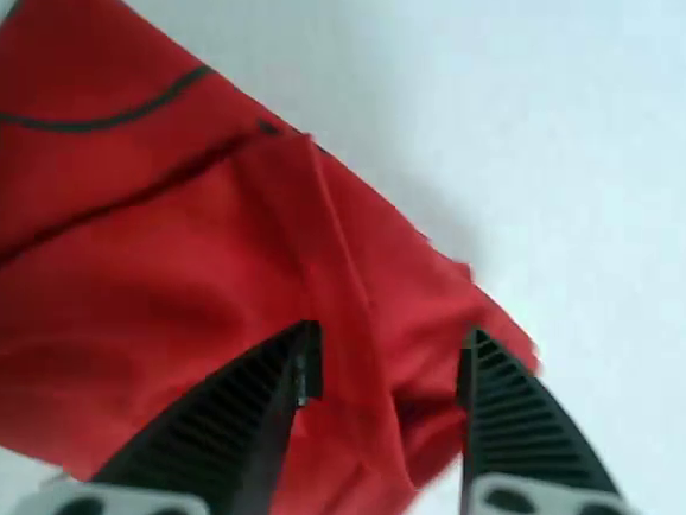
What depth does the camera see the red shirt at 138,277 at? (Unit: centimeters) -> 14.5 centimeters.
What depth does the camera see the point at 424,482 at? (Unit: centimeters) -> 16.2 centimeters.
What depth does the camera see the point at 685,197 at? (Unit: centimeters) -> 17.8 centimeters.
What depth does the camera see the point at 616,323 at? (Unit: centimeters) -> 18.5 centimeters.
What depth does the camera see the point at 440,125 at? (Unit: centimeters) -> 16.8 centimeters.
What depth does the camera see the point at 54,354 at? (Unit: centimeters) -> 14.1 centimeters.
